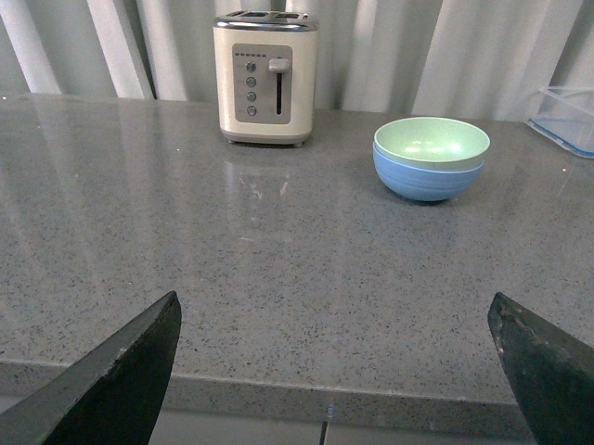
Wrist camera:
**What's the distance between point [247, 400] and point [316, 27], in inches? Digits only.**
18.8

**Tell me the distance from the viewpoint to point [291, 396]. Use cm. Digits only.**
24.3

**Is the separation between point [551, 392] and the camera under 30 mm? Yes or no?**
No

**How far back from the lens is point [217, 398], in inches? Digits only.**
9.8

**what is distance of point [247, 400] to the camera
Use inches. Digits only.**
9.8

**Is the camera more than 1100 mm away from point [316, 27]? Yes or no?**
No

